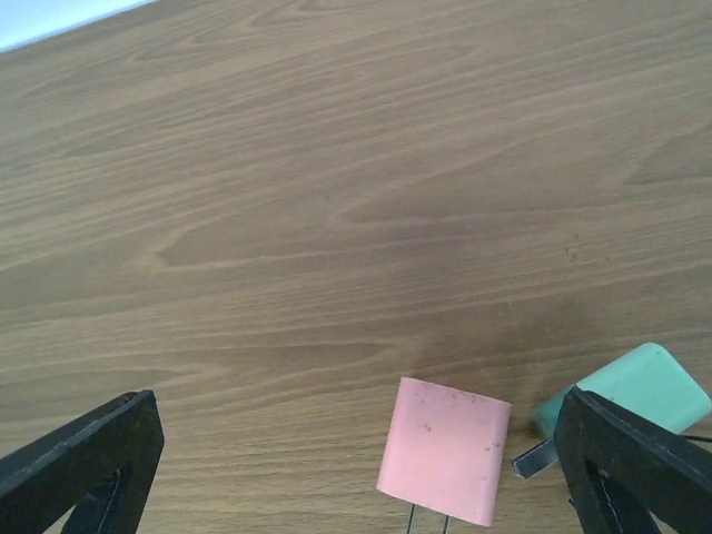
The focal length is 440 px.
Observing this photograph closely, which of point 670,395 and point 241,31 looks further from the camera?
point 241,31

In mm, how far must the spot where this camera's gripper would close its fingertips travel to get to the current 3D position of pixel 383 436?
98

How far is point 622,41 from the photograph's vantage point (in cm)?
22.6

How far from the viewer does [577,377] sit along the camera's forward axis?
17.5 centimetres

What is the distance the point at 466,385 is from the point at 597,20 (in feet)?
0.687

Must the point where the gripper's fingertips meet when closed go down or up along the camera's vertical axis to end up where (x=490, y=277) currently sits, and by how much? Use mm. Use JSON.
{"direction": "up", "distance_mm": 29}

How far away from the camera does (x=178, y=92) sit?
0.294 m

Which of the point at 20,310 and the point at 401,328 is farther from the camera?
the point at 20,310

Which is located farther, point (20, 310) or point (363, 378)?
point (20, 310)

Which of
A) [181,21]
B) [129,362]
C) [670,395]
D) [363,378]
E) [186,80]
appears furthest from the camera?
[181,21]

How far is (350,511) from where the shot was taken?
7.00 inches

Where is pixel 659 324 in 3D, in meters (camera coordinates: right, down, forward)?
(0.123, 0.023, 0.175)

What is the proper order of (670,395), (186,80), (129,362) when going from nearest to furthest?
(670,395) < (129,362) < (186,80)

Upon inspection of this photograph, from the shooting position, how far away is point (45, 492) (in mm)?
63

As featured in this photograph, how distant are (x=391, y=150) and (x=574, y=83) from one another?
0.330 feet

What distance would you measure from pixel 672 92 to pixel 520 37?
0.083 metres

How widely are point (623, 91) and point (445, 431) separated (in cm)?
18.9

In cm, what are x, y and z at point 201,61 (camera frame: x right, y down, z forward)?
(-10.8, -14.4, 29.9)

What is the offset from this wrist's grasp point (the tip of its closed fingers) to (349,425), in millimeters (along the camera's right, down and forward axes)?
(-4, 36, 95)

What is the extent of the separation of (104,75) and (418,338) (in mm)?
305

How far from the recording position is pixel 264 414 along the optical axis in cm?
20.1

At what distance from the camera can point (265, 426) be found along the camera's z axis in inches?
7.83

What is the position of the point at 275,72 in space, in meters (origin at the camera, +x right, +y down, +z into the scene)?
(-0.053, -0.126, 0.279)

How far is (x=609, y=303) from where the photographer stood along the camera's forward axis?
0.183 meters

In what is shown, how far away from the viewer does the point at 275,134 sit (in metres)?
0.260

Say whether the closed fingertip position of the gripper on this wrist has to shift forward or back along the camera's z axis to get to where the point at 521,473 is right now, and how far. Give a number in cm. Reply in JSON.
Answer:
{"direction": "forward", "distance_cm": 4.9}

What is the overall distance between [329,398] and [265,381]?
0.033m
